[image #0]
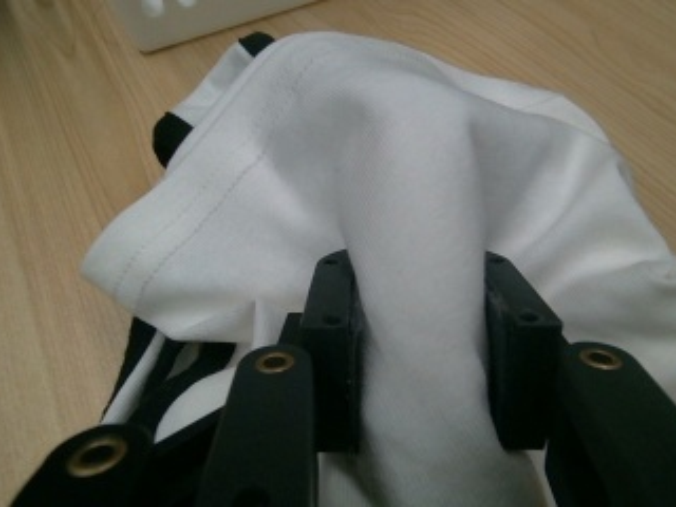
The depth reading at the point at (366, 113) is 4 inches.
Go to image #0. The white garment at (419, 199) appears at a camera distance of 3 inches.
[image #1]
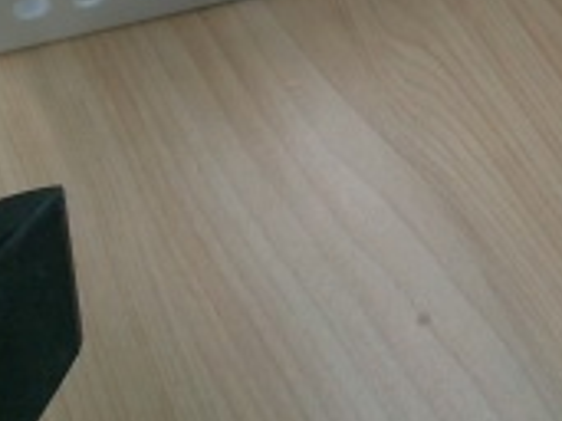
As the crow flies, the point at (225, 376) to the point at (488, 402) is 3 inches.
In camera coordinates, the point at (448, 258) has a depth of 8 inches.
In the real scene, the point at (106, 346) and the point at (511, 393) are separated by 4 inches, point to point.
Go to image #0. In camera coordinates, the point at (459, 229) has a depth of 3 inches.
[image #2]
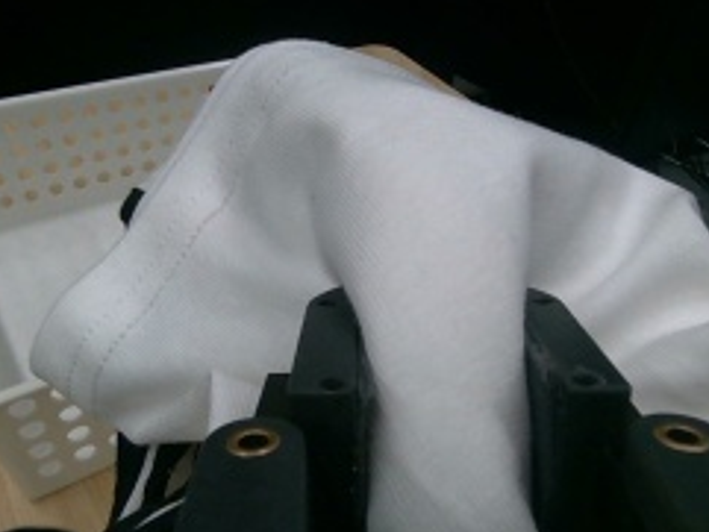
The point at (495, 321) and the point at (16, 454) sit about 9 inches from each other.
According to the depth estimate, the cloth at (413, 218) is 3 inches from the camera.
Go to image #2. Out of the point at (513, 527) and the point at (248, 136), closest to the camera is the point at (513, 527).
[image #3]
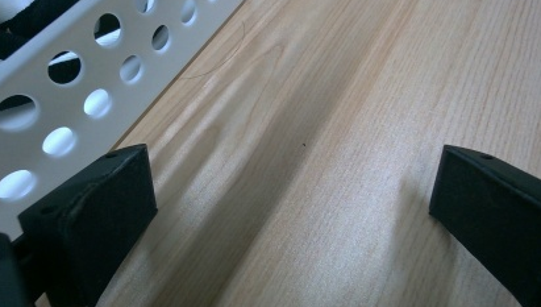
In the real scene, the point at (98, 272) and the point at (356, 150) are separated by 4 inches, point to point.
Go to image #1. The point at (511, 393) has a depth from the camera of 8 inches.
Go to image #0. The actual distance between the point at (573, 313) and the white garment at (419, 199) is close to 2 inches.
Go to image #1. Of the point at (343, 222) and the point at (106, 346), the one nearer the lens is the point at (106, 346).
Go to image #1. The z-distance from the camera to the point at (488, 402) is 8 inches.
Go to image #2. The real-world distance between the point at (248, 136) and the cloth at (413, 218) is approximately 2 inches.
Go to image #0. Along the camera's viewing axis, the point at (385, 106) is 4 inches out.
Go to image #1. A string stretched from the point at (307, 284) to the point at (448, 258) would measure 2 inches.
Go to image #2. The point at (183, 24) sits 48 inches from the camera.
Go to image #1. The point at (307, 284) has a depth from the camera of 8 inches.
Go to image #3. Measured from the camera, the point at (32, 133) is 3 inches away.
